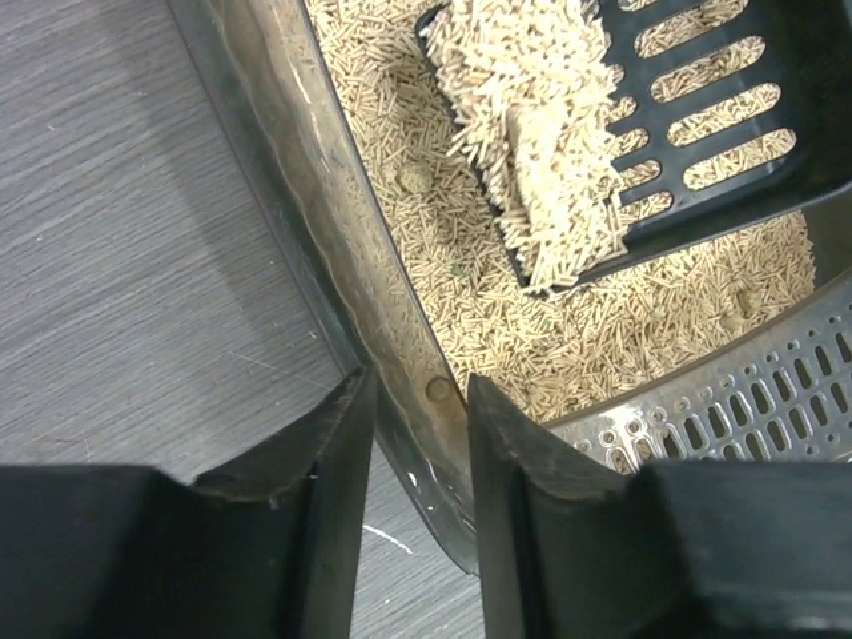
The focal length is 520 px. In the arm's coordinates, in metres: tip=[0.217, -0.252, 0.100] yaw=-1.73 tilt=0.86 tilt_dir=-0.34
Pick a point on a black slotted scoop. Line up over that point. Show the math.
Black slotted scoop: pixel (806, 33)
Spot straight below the gripper: (418, 381)
Gap right in the picture ≈ 0.113 m
Gap up in the picture ≈ 0.104 m
Picture right, in the arm's axes = (cos(yaw), sin(yaw)) = (cos(-1.73), sin(-1.73)) = (-0.159, -0.987)
Picture up, in the arm's axes = (-sin(yaw), cos(yaw)) = (0.987, -0.159)
Move = gap right · picture right + gap up · picture up = 0.113 · (-0.159, -0.987) + 0.104 · (0.987, -0.159) = (0.085, -0.128) m
Target = tip + move = (0.217, -0.252) + (0.085, -0.128) = (0.302, -0.380) m
Length of the move = √(0.085² + (-0.128)²) = 0.154 m
Lined up before the move (within 0.02 m)? 0.154 ≥ 0.02, so no
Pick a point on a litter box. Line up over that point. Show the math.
Litter box: pixel (767, 398)
Spot straight below the gripper: (418, 381)
Gap right in the picture ≈ 0.135 m
Gap up in the picture ≈ -0.012 m
Picture right, in the arm's axes = (cos(yaw), sin(yaw)) = (cos(-1.73), sin(-1.73)) = (-0.159, -0.987)
Picture up, in the arm's axes = (-sin(yaw), cos(yaw)) = (0.987, -0.159)
Move = gap right · picture right + gap up · picture up = 0.135 · (-0.159, -0.987) + (-0.012) · (0.987, -0.159) = (-0.033, -0.131) m
Target = tip + move = (0.217, -0.252) + (-0.033, -0.131) = (0.184, -0.383) m
Length of the move = √((-0.033)² + (-0.131)²) = 0.135 m
Lined up before the move (within 0.02 m)? 0.135 ≥ 0.02, so no
